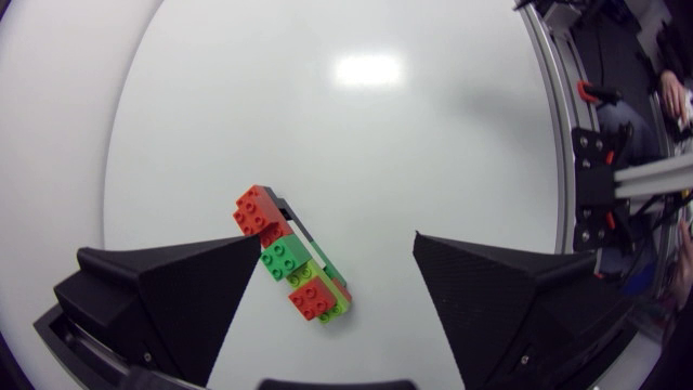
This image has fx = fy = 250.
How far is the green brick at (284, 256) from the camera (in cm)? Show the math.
Actual size ≈ 3.0 cm
Endpoints: (274, 241), (293, 269)
Size in the image = sqrt((293 - 274)^2 + (269 - 241)^2) = 34 px
Distance from the camera = focal length * actual size / size in the image = 250 * 3.0 / 34 = 22.1 cm
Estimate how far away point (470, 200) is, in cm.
25.5
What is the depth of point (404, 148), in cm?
27.7
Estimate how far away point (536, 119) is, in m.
0.24
